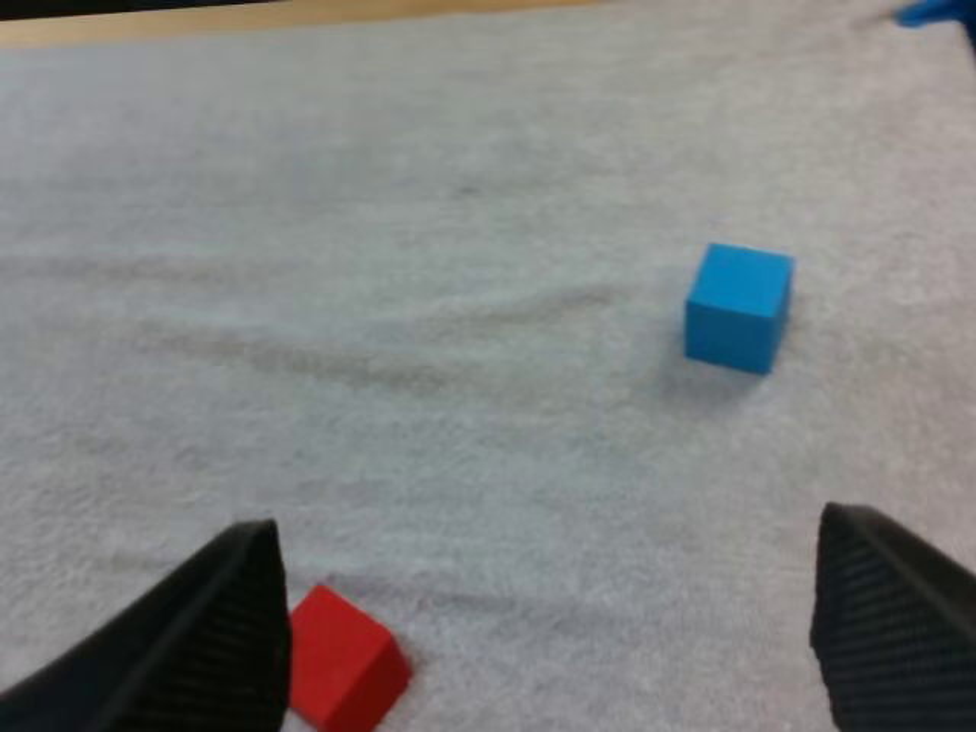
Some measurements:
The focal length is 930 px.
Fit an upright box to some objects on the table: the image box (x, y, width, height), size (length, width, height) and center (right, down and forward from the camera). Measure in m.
blue cube: [685, 244, 110, 130], [0.042, 0.041, 0.041], [0.117, -0.024, 0.432] m

